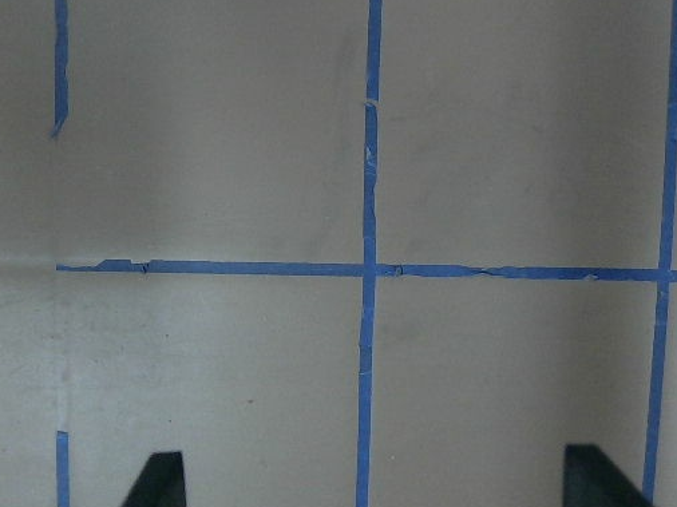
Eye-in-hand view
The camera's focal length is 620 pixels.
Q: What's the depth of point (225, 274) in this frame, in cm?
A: The range from the camera to point (225, 274) is 49.7 centimetres.
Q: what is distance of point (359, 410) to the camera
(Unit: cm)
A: Point (359, 410) has a depth from the camera of 51.3 centimetres.
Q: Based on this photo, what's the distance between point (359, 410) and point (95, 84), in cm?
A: The real-world distance between point (359, 410) and point (95, 84) is approximately 33.5 centimetres.
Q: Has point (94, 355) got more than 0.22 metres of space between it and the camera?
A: Yes.
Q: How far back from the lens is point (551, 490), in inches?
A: The z-distance from the camera to point (551, 490) is 20.7 inches.
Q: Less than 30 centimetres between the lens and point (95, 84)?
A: No.
